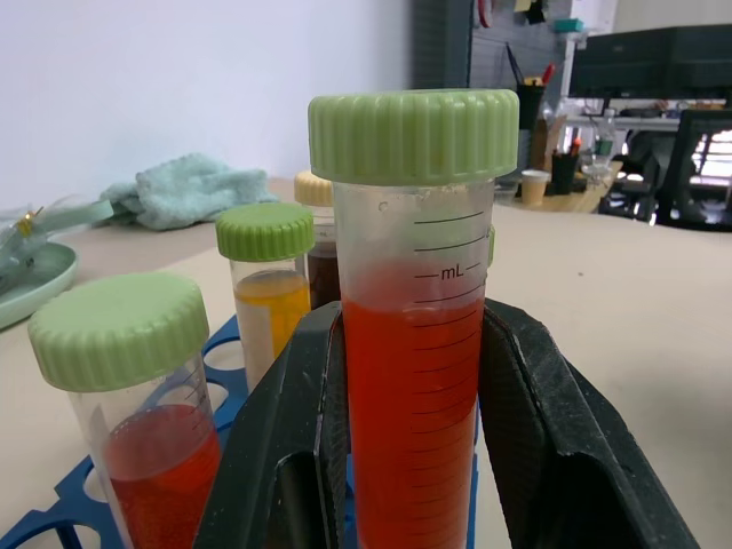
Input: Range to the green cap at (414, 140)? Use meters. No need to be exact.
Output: 0.06 metres
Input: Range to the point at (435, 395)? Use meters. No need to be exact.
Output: 0.08 metres
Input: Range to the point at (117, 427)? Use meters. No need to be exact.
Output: 0.10 metres
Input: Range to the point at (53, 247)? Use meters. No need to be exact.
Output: 0.39 metres
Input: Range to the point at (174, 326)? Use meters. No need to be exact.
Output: 0.10 metres
